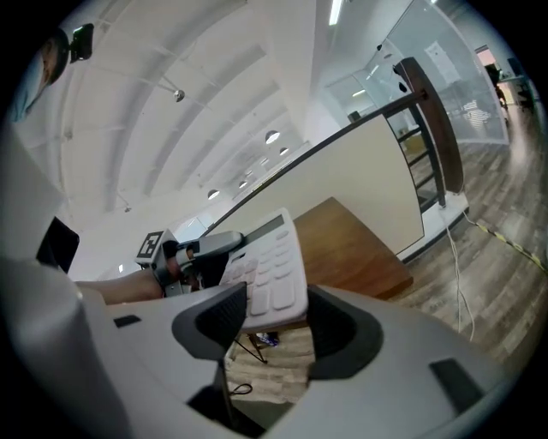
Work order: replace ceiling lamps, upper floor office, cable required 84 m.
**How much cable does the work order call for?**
The work order calls for 84 m of cable.

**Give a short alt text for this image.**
Gripper holding a calculator in an office

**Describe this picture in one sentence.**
A wide-angle view from a gripper shows a pale calculator held between its dark fingers, with a brown wooden surface, a low partition and a bright white room with a ribbed ceiling beyond.

**The table at 342,240: more than 0.8m from the lens or not? True or false?**
false

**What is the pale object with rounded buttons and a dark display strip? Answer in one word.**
Calculator

